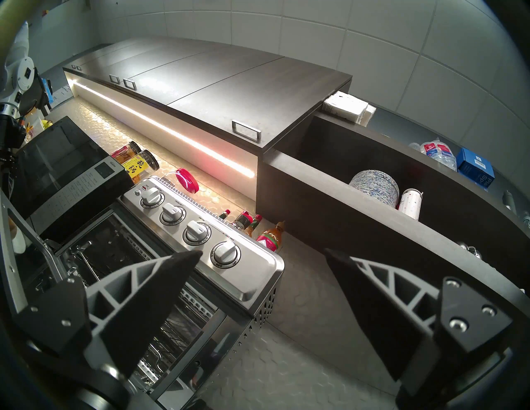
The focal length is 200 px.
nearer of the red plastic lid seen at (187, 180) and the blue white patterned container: The blue white patterned container.
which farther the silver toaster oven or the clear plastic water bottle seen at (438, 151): The clear plastic water bottle.
